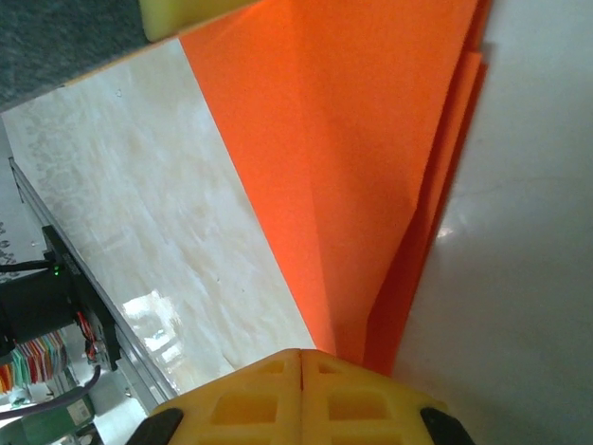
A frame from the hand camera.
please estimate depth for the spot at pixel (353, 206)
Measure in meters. About 0.079 meters from the camera.
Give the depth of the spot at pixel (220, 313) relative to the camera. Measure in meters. 0.148 meters from the camera.
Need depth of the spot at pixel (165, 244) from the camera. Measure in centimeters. It's 17.1 centimeters away.
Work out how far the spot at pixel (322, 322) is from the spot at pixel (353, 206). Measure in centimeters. approx 3.6 centimeters
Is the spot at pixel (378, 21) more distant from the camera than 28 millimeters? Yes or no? yes
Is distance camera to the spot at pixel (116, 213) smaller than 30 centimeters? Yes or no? yes
